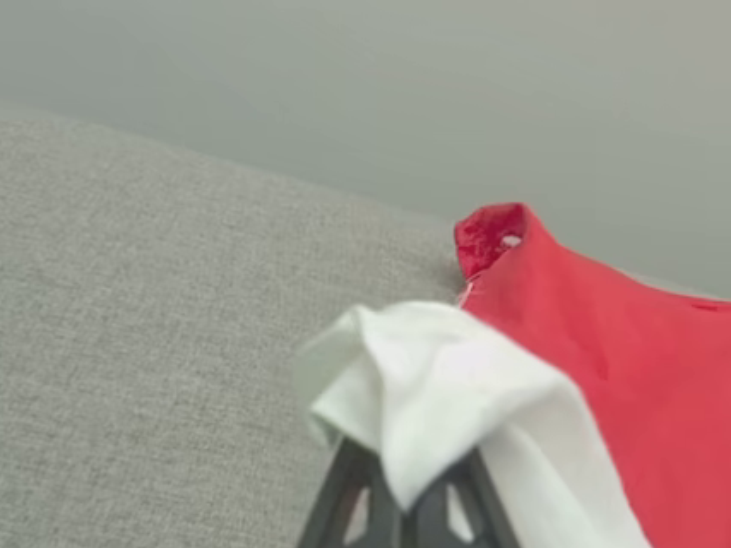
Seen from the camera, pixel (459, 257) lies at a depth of 34.6 cm.
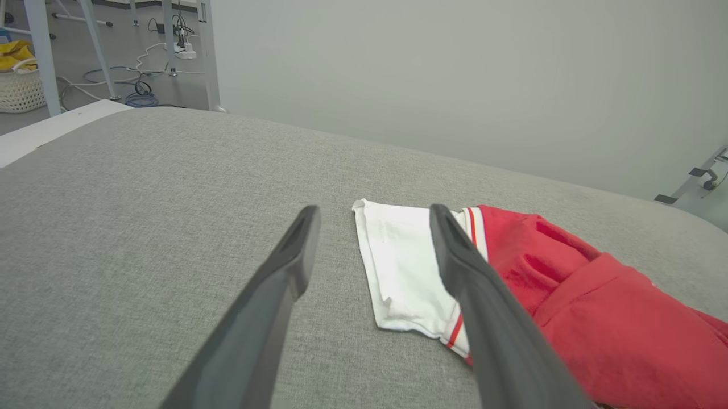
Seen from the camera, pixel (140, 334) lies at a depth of 15.9 cm.
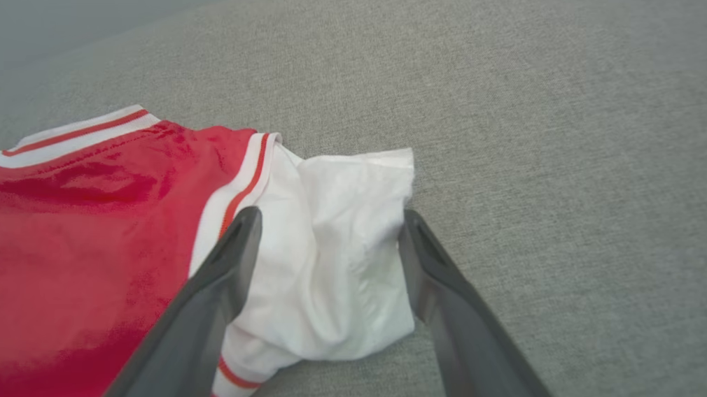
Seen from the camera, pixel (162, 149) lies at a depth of 17.8 cm.
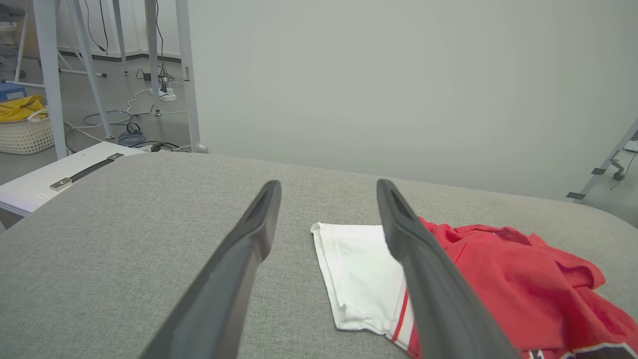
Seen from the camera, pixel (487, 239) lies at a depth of 24.1 cm.
